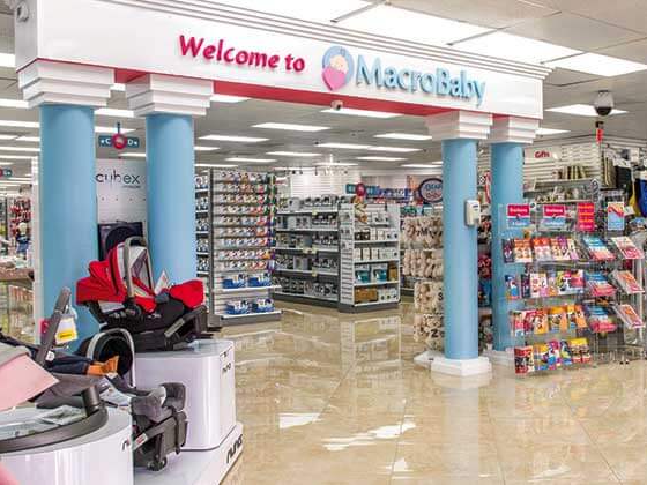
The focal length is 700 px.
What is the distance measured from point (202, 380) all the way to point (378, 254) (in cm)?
873

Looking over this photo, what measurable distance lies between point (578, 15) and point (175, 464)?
4.77m

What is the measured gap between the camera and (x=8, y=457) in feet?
7.68

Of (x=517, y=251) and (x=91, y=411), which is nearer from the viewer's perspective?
(x=91, y=411)

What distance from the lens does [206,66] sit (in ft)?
17.0

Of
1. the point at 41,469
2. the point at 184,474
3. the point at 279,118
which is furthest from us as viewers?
the point at 279,118

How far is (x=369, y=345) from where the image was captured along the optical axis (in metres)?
9.14

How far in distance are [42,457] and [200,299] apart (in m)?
2.06

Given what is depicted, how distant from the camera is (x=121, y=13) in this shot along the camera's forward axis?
4.75 m

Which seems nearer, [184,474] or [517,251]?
[184,474]

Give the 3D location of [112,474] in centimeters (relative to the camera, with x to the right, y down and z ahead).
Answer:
(-78, 86, 259)

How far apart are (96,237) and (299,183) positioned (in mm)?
16421

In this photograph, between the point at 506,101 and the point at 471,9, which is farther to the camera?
the point at 506,101

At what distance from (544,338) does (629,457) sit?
2.84 metres

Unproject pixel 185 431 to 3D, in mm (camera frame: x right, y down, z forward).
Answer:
(-780, 1067, 3936)

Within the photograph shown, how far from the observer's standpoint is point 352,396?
21.1 feet

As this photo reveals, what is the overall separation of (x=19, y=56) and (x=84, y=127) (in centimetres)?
66

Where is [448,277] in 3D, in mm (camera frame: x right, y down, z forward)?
(1296, 364, 7171)

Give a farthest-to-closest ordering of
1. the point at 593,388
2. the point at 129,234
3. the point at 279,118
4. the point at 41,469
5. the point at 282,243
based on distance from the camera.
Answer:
1. the point at 282,243
2. the point at 279,118
3. the point at 593,388
4. the point at 129,234
5. the point at 41,469

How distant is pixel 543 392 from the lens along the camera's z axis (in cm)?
651

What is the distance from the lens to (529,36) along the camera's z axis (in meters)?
6.48

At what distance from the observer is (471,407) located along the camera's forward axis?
598 cm

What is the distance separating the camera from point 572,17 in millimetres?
5936
